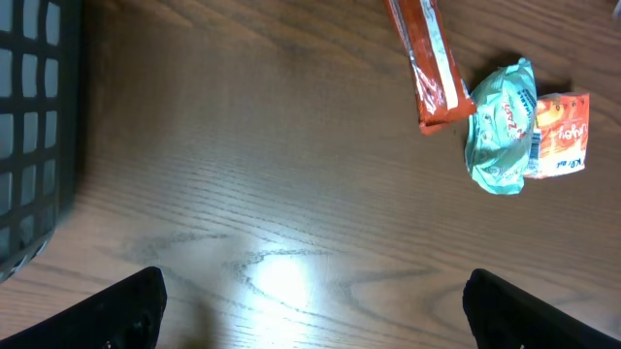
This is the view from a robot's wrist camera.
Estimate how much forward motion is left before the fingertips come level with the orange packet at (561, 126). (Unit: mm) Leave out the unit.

202

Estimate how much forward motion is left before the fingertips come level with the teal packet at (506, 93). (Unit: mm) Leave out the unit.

199

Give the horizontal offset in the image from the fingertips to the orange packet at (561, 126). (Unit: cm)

22.5 to the right

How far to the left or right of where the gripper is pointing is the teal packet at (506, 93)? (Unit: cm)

16.5 to the right

